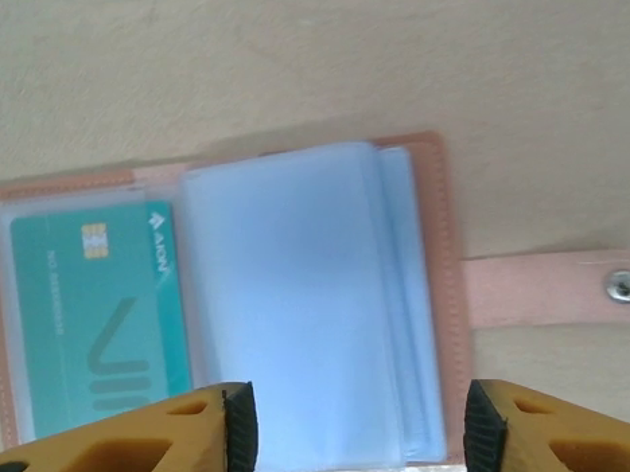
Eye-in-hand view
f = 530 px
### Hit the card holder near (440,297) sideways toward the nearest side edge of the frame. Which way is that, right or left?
right

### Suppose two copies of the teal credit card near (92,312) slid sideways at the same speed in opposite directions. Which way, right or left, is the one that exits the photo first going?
left

